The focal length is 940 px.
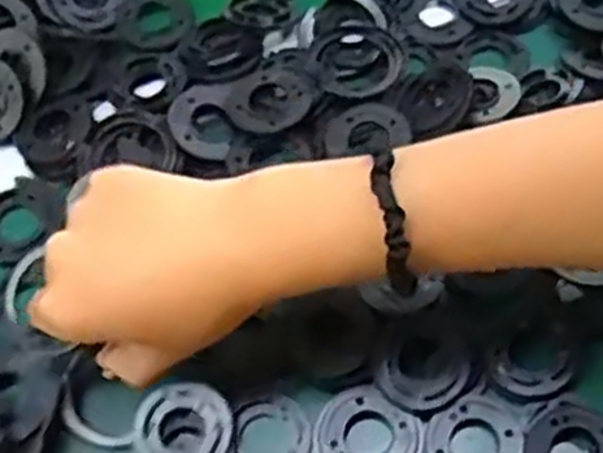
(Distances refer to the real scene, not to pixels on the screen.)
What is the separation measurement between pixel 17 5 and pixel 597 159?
1.207 ft

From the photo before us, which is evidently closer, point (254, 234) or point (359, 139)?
point (254, 234)

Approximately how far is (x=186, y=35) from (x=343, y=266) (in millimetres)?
236

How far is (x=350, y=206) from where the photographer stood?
0.360 m

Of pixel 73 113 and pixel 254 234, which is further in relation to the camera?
pixel 73 113

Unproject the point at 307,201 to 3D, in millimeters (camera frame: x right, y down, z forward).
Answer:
(3, -10, 368)

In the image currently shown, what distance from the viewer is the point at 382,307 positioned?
1.497ft

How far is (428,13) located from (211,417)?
26.4cm

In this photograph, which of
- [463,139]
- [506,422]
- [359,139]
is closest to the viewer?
[463,139]

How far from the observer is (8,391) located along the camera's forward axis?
0.459 meters

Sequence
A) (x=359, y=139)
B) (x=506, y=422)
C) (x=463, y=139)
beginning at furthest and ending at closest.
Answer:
(x=359, y=139) → (x=506, y=422) → (x=463, y=139)

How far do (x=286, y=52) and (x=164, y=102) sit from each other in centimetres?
7.3

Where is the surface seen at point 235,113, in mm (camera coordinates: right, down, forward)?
(-34, -60, 509)

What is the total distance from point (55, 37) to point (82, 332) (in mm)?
216

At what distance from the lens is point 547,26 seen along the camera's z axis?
1.746 ft

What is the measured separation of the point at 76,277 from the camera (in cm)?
38.1

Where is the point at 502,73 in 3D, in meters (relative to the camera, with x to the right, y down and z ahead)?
(0.108, -0.082, 0.500)

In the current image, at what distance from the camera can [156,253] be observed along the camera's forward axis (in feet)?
1.229

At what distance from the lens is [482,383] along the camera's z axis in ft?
1.430

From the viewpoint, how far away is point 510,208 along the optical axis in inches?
13.51

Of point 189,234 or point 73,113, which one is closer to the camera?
point 189,234

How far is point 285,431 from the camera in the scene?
1.442 feet

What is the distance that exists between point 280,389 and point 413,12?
0.768 ft
